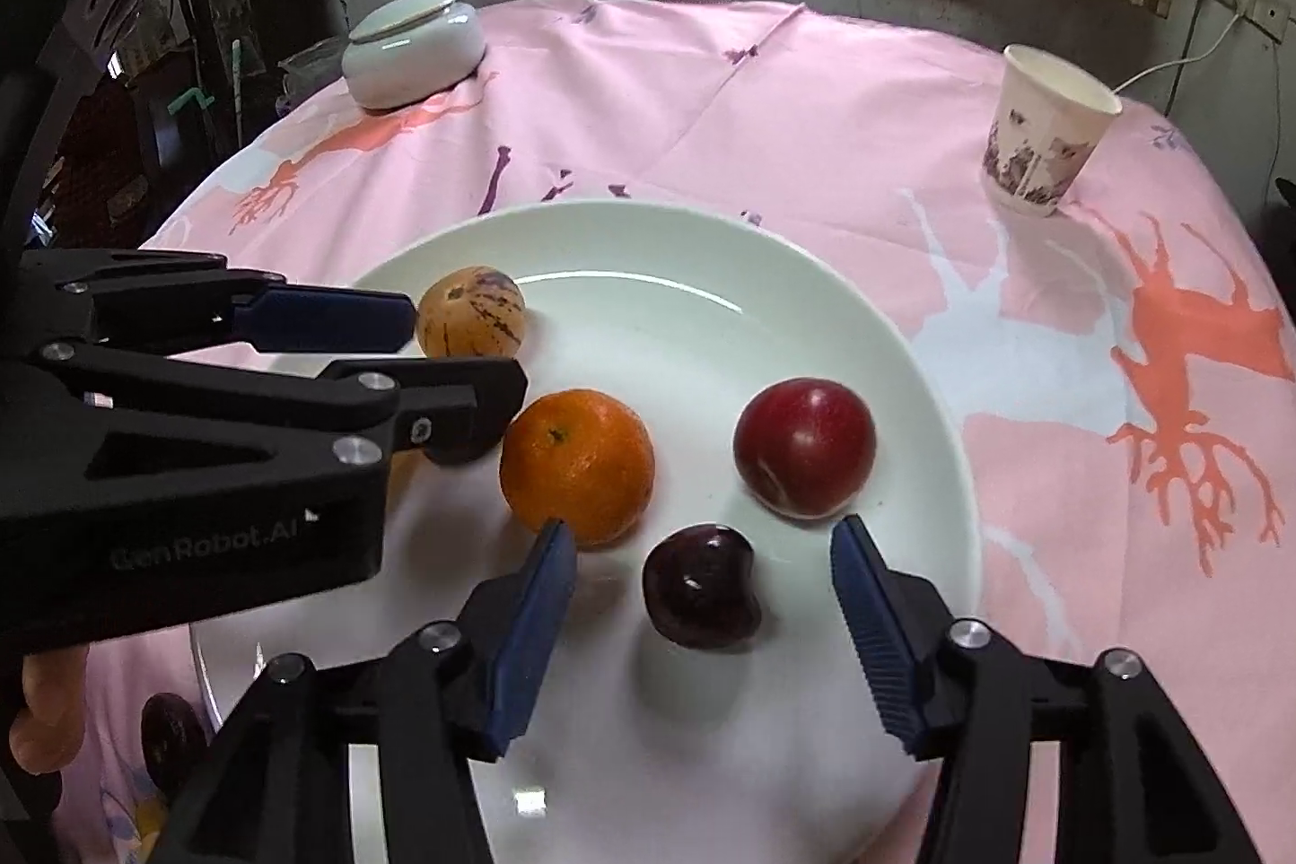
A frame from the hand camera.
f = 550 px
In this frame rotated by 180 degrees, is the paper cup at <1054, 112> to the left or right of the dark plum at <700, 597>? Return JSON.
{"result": "left"}
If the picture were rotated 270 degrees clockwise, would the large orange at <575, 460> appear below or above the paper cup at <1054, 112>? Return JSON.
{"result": "below"}
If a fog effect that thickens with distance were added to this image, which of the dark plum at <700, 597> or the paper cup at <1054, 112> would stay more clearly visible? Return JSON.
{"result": "the dark plum"}
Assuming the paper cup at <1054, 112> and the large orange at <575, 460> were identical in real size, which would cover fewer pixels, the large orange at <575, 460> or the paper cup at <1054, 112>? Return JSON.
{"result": "the paper cup"}
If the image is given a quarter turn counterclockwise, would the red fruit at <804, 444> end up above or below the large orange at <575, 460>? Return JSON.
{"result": "above"}
